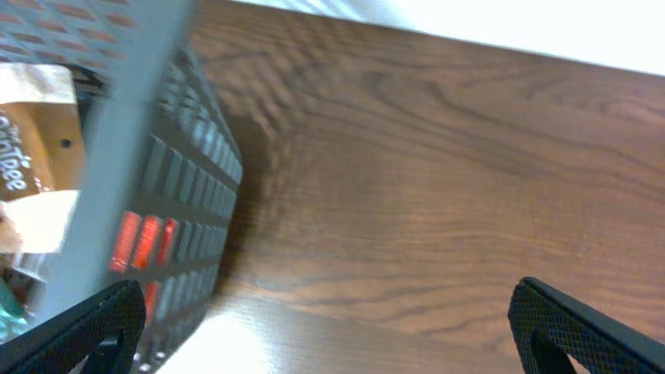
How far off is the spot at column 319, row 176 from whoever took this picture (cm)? 38.9 cm
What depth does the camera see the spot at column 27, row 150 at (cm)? 24.9 cm
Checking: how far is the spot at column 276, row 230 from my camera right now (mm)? 379 mm
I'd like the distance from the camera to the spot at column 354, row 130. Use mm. 399 mm
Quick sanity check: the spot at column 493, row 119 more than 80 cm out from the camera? nope
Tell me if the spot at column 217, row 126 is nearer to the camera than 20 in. yep
